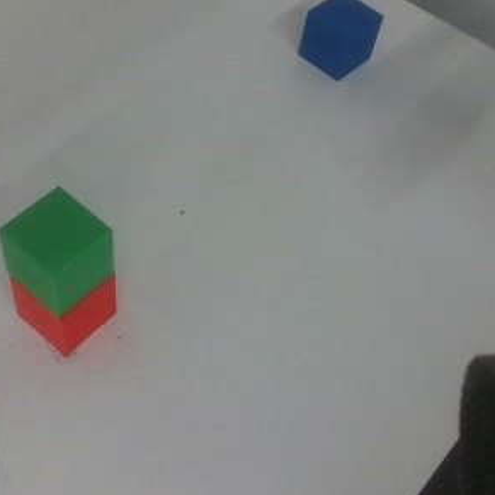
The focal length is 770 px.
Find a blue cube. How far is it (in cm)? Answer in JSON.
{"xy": [341, 33], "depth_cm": 67.3}
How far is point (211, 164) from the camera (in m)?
0.64
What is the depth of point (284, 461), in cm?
50.0
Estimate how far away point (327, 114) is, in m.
0.68
